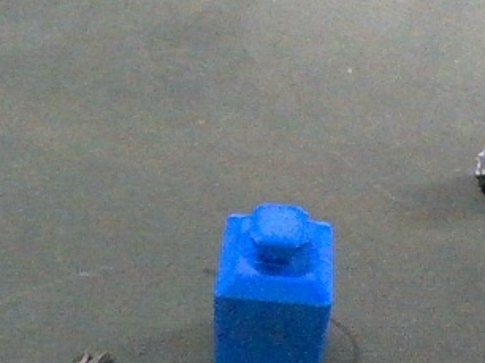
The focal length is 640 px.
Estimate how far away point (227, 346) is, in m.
0.265
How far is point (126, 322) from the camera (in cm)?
31.5
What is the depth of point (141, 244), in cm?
35.4
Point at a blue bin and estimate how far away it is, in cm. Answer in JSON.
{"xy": [274, 275], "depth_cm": 24.8}
